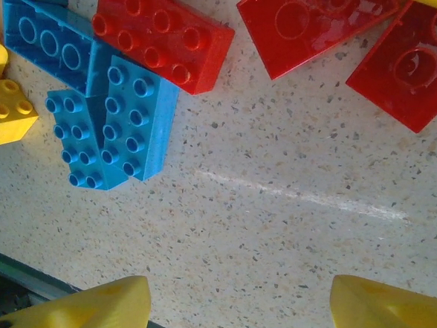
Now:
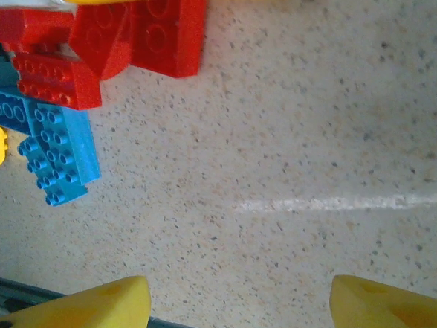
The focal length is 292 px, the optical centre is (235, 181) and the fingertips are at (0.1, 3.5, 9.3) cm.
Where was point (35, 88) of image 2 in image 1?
[128, 37]
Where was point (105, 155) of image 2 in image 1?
[184, 149]
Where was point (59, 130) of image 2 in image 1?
[138, 105]
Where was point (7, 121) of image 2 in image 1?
[42, 58]
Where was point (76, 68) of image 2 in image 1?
[216, 38]
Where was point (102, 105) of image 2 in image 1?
[214, 90]
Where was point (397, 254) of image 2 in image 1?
out of view
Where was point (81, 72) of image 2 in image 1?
[218, 44]
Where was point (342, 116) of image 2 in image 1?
out of view
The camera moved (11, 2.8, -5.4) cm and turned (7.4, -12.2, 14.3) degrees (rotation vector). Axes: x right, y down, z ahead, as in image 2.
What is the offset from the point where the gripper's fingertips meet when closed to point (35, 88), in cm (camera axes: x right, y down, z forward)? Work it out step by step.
Same point in image 1: (128, 37)
Lens distortion: small
Corrected for the turn = (128, 37) rotated by (-7.4, 12.2, -14.3) degrees = (173, 108)
Shift in x = 173 - 35 = 138 px
Pixels from centre = 173 - 235 = -62 px
Depth = (focal length × move right - pixels from centre × move ahead) / shift = (292 × 11 - (-62) × (-5.4)) / 138 = (3212 - 334.8) / 138 = 2877.2 / 138 = 20.8 cm
Right of the camera ≈ -14.4 cm
Down from the camera ≈ -6.8 cm
Offset = (right, down, depth) - fingertips = (-14.4, -6.8, 20.8) - (0.1, 3.5, 9.3) = (-14.5, -10.3, 11.5) cm
Would closing now pinch that exact spot? no
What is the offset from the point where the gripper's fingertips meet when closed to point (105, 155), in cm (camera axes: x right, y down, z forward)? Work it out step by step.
Same point in image 1: (184, 149)
Lens distortion: small
Corrected for the turn = (184, 149) rotated by (-7.4, 12.2, -14.3) degrees = (245, 192)
Shift in x = 245 - 105 = 140 px
Pixels from centre = 245 - 235 = 10 px
Depth = (focal length × move right - pixels from centre × move ahead) / shift = (292 × 11 - 10 × (-5.4)) / 140 = (3212 - (-54)) / 140 = 3266 / 140 = 23.3 cm
Right of the camera = (x - centre x) × depth / focal length = (105 - 235) × 23.3 / 292 = -10.4 cm
Down from the camera = (y - centre y) × depth / focal length = (155 - 181) × 23.3 / 292 = -2.1 cm
Offset = (right, down, depth) - fingertips = (-10.4, -2.1, 23.3) - (0.1, 3.5, 9.3) = (-10.5, -5.6, 14.0) cm
Would closing now pinch that exact spot? no
